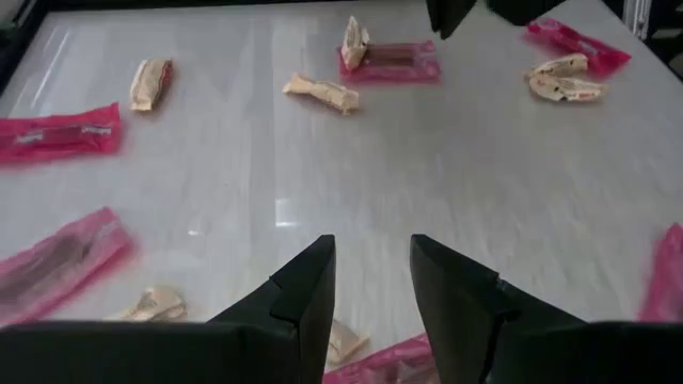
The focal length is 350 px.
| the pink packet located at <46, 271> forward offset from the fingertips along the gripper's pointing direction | 116 millimeters |
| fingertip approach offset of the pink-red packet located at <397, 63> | 317 millimeters |
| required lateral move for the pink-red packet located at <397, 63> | right |
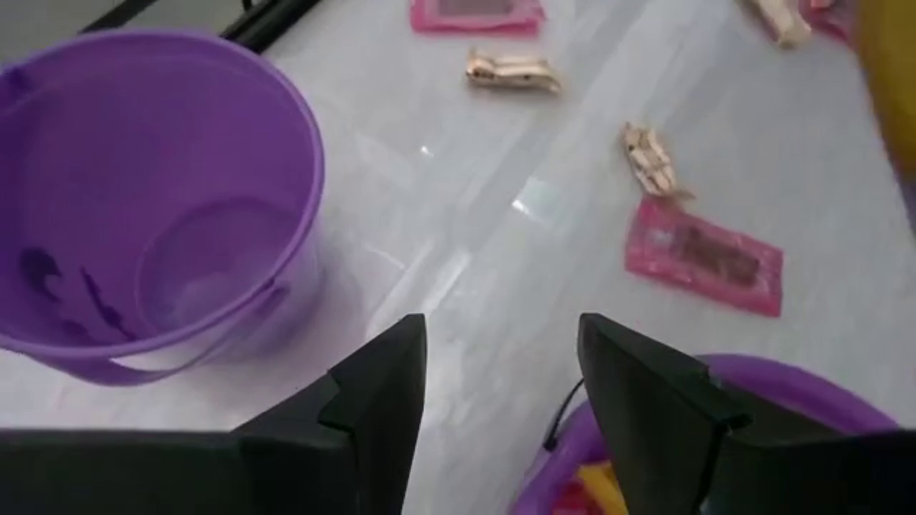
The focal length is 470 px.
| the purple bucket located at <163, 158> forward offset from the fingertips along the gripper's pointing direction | 157 millimeters |
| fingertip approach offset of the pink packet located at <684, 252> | 206 millimeters |
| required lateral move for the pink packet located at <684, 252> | right |
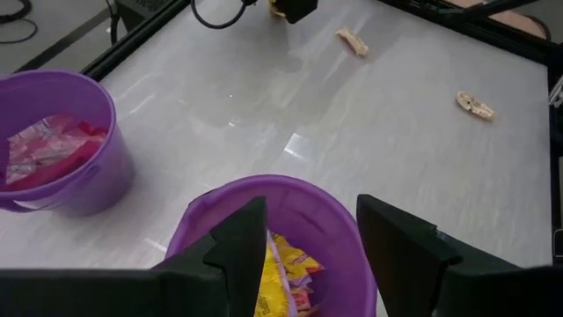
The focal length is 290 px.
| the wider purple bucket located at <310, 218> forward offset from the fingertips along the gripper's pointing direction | 150 millimeters |
